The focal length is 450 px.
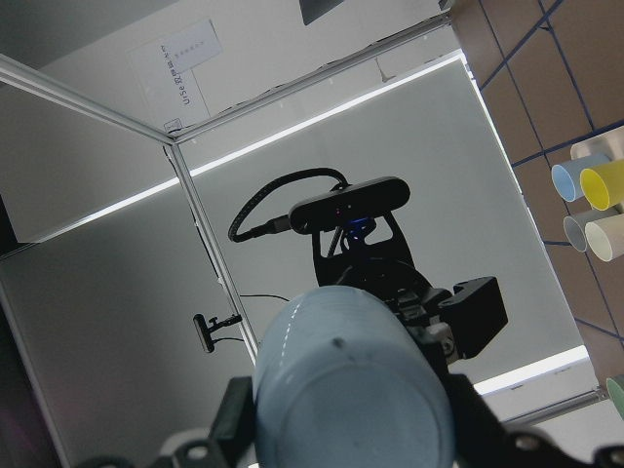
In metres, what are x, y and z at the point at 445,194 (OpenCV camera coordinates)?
(0.709, -0.214, 2.456)

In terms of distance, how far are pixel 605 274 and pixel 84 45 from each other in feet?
9.680

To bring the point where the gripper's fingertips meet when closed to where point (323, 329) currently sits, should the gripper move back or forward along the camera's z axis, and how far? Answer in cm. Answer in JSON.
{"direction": "back", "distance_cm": 2.1}

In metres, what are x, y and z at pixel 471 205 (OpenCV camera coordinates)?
(0.846, -0.155, 2.440)

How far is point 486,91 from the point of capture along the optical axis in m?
1.276

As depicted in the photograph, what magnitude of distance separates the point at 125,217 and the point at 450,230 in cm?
186.0

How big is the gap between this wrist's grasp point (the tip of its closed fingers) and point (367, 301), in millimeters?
34

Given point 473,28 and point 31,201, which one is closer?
point 473,28

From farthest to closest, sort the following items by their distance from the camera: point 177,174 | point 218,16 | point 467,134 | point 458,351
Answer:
point 218,16, point 467,134, point 177,174, point 458,351

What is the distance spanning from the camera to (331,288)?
0.596 feet

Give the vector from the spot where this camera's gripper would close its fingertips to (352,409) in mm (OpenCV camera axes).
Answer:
(-1, -9, -33)

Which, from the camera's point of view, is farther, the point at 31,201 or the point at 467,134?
the point at 31,201

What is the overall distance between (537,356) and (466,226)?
788 millimetres

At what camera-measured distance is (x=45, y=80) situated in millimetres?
874

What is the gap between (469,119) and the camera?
242.7 cm

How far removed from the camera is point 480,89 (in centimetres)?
130.9

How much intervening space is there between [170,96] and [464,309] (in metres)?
2.780

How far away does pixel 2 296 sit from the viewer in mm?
2766

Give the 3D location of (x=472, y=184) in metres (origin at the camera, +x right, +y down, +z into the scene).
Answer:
(0.851, -0.265, 2.437)

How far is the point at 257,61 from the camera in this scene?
2.630 metres

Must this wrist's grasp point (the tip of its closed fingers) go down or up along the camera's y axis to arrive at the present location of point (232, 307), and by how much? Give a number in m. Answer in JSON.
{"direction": "down", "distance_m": 0.165}

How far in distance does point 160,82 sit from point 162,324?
143.5cm

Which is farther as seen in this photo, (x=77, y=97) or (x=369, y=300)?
(x=77, y=97)

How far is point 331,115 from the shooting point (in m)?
2.512

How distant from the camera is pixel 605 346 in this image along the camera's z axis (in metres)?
1.178

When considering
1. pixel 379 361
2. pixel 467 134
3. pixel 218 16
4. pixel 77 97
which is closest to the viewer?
pixel 379 361

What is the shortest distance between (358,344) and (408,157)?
244.2 centimetres
